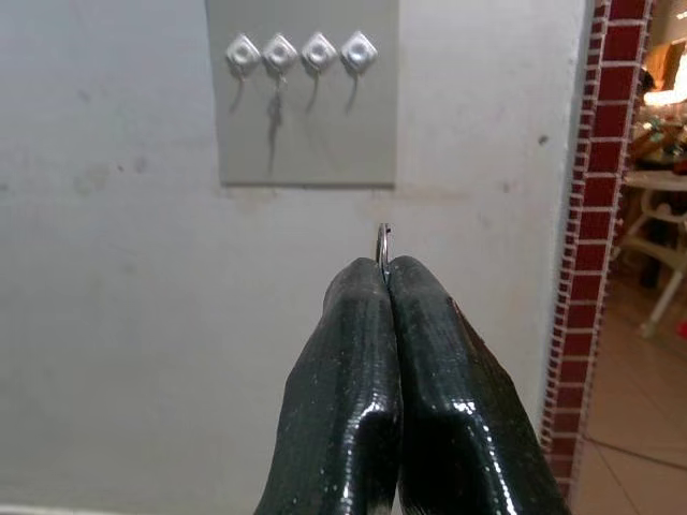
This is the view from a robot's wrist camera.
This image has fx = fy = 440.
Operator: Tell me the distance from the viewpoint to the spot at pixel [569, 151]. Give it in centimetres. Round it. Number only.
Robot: 69
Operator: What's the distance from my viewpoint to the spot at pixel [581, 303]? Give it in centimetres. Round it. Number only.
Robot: 72
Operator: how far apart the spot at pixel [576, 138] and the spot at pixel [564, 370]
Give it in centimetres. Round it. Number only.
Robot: 39
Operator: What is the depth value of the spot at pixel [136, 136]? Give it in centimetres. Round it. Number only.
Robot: 75
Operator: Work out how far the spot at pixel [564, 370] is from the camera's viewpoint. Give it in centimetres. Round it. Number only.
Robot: 76
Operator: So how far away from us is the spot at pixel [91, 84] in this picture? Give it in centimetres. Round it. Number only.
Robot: 74
